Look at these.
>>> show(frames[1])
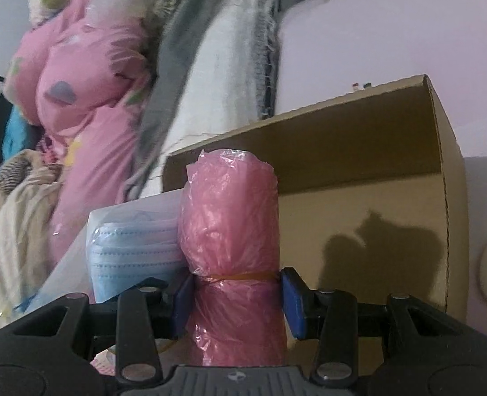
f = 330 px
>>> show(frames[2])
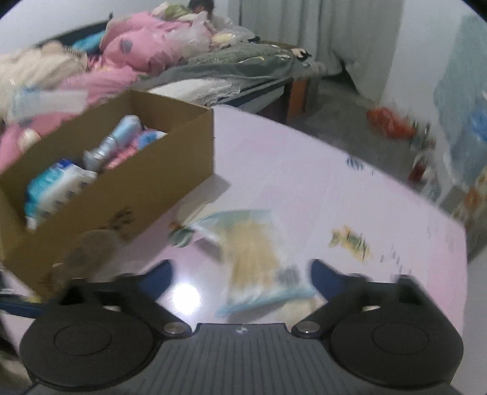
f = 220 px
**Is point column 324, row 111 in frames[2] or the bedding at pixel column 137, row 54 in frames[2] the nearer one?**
The bedding at pixel column 137, row 54 in frames[2]

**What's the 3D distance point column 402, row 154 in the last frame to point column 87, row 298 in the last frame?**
190 centimetres

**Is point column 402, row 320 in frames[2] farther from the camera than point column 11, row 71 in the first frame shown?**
No

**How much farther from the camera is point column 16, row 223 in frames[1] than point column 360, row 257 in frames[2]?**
12 centimetres

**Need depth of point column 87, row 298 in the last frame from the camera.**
6 centimetres

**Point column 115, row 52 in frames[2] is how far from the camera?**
52 centimetres

